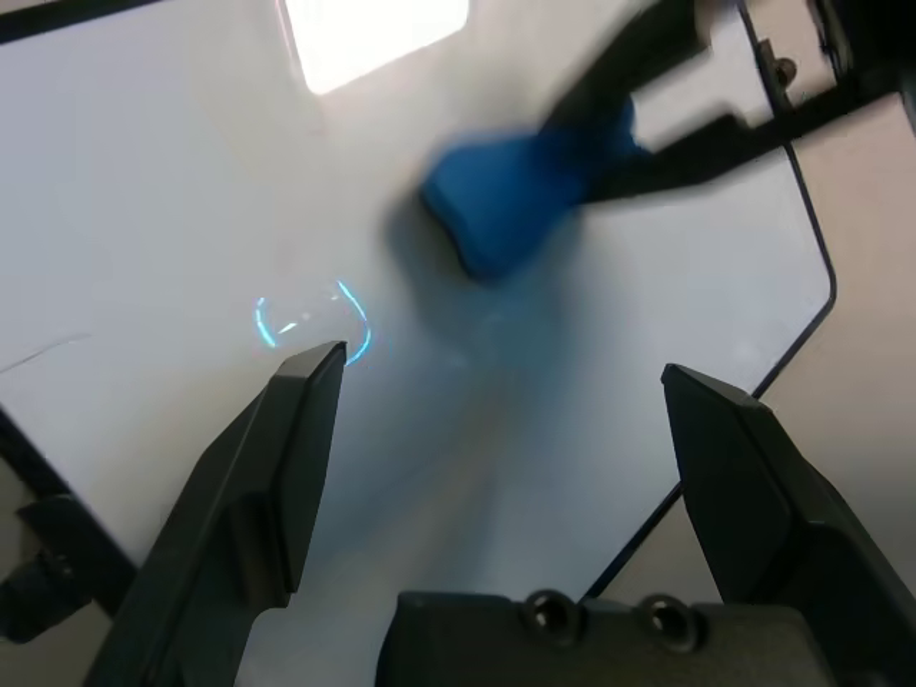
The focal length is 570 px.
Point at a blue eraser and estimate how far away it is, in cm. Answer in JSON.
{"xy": [501, 192], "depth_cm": 16.0}
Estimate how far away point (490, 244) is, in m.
0.158
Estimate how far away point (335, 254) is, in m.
0.147
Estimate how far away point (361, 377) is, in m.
0.150
